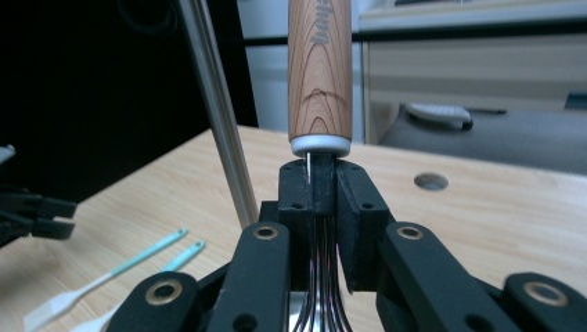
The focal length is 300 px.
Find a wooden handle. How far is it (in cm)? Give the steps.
Position in the image: (319, 69)
Opposite edges: (288, 70), (350, 70)
Apparent size = 350 - 288 = 62 px
Actual size ≈ 2.5 cm
Distance = focal length × actual size / apparent size = 300 × 2.5 / 62 = 12.1 cm
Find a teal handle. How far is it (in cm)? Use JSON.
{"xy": [169, 238], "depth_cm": 43.1}
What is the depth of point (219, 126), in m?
0.21
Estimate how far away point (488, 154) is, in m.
1.55
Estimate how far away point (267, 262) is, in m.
0.06
